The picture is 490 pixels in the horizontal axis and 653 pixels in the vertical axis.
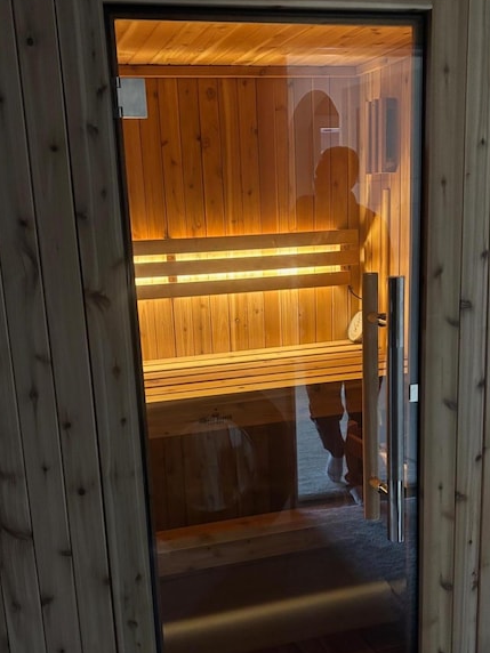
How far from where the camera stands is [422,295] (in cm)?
173

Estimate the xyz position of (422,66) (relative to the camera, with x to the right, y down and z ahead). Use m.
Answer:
(0.38, -0.56, 1.65)

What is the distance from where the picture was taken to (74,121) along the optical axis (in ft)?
4.69

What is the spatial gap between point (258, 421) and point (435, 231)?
74 centimetres

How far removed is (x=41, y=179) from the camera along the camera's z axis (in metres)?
1.43

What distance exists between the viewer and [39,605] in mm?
1557

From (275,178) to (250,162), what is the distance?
0.08 metres

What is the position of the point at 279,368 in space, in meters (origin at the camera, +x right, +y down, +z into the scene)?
(0.10, 0.12, 2.09)

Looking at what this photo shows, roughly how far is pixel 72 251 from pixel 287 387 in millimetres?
839

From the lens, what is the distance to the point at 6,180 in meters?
1.41

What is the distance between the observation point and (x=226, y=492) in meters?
2.17

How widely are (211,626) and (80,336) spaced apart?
0.94 metres

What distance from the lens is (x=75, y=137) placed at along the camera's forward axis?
1.43 meters

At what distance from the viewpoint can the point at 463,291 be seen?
174cm

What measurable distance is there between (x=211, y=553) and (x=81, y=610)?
535 millimetres

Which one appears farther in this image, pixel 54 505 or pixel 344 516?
pixel 344 516

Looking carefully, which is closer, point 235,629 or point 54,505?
point 54,505

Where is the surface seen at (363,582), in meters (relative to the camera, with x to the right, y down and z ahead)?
(0.33, 0.71, 2.03)

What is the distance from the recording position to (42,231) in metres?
1.44

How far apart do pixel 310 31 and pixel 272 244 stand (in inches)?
21.5

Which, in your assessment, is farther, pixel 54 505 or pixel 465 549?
pixel 465 549
